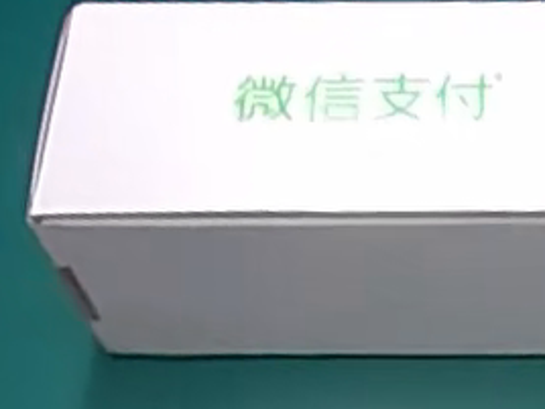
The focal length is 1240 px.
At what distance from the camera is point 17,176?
475mm

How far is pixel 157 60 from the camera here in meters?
0.369

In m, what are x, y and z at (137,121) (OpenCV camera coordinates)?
(-0.037, -0.023, 0.357)

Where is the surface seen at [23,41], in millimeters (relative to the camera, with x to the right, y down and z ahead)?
(-97, -63, 511)

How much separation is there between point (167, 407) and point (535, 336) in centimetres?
12.1

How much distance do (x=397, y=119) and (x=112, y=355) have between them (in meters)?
0.136

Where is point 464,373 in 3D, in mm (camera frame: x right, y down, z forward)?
(62, 54, 394)

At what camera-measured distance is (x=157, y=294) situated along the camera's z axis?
1.289 ft

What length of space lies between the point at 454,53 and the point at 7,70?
0.221 meters

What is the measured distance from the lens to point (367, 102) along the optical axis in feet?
1.139

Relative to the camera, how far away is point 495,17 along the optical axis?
0.357m

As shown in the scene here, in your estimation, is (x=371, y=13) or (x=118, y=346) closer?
(x=371, y=13)

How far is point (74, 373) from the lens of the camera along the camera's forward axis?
41.9 centimetres

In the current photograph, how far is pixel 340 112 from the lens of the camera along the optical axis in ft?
1.141

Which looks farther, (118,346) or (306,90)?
(118,346)

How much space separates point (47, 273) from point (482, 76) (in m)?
0.184

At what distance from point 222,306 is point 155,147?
0.215 ft

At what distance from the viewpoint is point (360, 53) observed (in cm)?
35.4

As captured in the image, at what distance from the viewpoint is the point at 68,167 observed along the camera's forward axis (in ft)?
1.145

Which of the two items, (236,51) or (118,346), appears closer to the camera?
(236,51)

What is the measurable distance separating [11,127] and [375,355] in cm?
18.1
